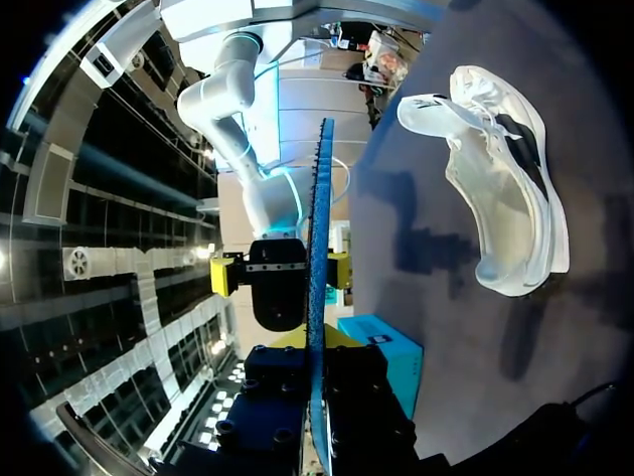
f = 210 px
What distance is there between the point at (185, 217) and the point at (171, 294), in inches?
87.8 inches

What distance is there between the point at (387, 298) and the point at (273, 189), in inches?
18.2 inches

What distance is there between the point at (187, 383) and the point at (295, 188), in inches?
261.0 inches

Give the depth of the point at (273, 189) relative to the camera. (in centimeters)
39.1 centimeters

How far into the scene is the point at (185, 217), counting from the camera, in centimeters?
534.2 centimeters

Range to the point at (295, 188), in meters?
0.401 meters

